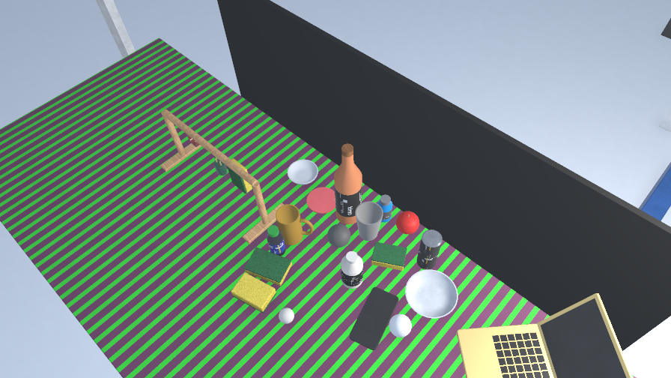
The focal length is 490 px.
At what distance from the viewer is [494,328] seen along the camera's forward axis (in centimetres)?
125.3

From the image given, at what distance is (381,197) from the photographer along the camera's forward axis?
1.407m

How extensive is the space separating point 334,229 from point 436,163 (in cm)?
56.2

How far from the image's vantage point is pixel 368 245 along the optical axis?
1.419m

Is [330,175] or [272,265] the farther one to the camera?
[330,175]

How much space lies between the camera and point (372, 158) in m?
2.047

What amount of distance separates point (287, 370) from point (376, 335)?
238mm

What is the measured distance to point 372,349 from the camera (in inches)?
48.70

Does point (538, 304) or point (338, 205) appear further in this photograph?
point (538, 304)

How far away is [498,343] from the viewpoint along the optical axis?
48.40 inches

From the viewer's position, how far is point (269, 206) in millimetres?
1509

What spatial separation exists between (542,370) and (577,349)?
4.11 inches

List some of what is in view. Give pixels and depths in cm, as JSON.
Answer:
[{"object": "bowl", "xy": [431, 293], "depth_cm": 132.2}, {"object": "can", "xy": [429, 249], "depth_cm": 127.2}, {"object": "bottle", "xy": [275, 241], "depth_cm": 134.1}]

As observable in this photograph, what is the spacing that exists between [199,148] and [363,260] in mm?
684

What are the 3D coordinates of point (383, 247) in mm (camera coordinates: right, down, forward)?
(133, 164, 1378)

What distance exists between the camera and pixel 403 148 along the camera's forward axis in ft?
6.048

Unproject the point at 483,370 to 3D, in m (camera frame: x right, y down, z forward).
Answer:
(0.357, 0.439, 1.193)
